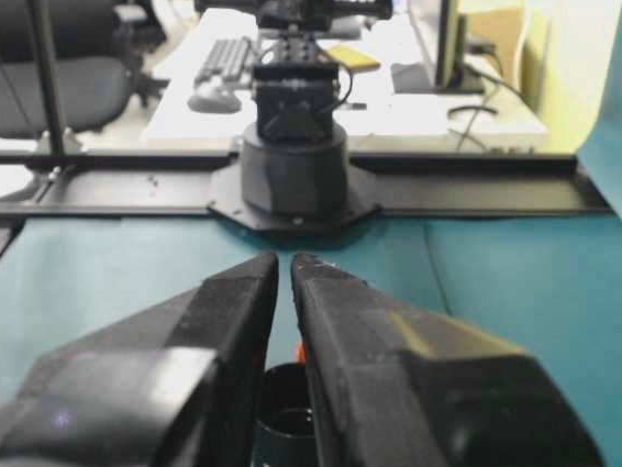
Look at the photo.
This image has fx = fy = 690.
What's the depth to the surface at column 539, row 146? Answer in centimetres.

119.2

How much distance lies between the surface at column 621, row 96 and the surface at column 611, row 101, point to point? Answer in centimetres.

3.0

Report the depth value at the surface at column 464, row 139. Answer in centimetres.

116.3

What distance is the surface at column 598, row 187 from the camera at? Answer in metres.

0.909

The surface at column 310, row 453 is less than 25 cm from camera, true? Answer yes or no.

No.

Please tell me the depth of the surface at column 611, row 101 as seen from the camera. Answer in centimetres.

89.3

